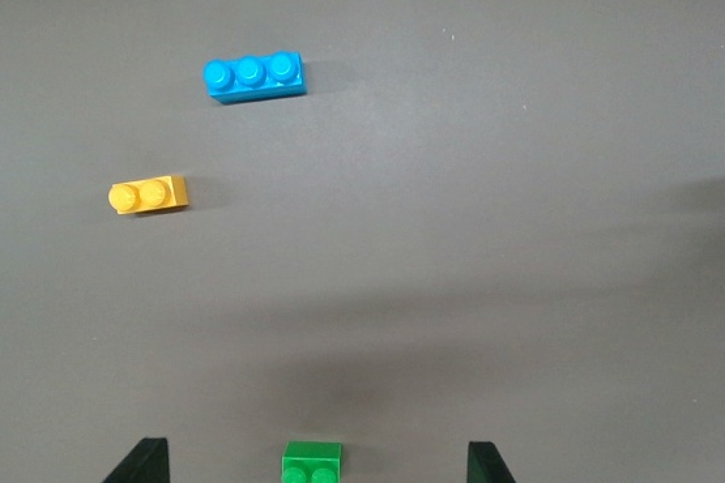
(1) If a person looks straight into the lens, is the yellow block @ [161, 192] on their left side relative to the green two-stud brick @ [310, 462]?
Solution: no
(2) If the photo is cropped starting at the lower edge, would the green two-stud brick @ [310, 462] be removed before the yellow block @ [161, 192]?
Solution: yes
(3) Looking from the camera, where would a wedge on the green two-stud brick @ [310, 462] stop it from drifting sideways into the yellow block @ [161, 192], right or left?
Solution: left
